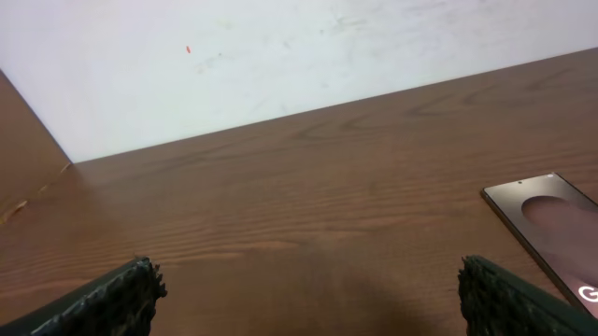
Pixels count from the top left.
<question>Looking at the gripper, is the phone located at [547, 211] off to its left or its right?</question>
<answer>From what I can see, right.</answer>
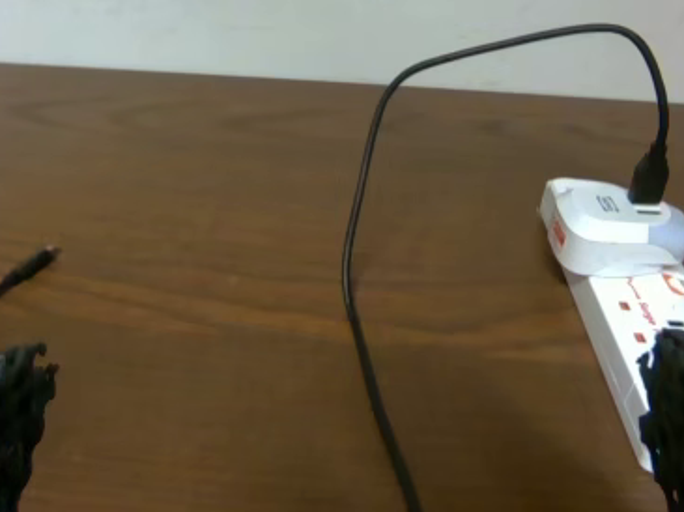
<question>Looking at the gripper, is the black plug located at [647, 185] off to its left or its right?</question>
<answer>From what I can see, right.</answer>
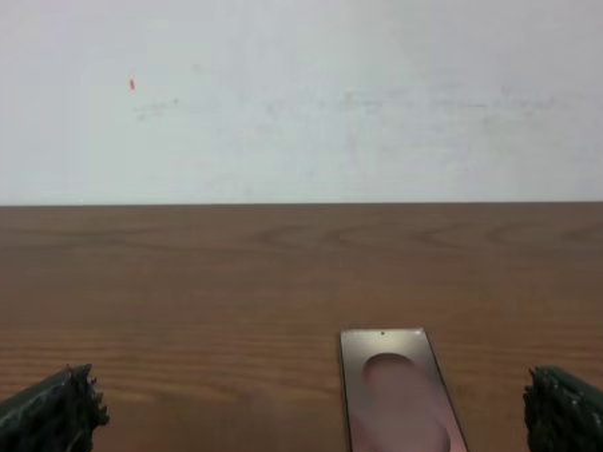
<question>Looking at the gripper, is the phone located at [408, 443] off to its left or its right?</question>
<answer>From what I can see, right.</answer>
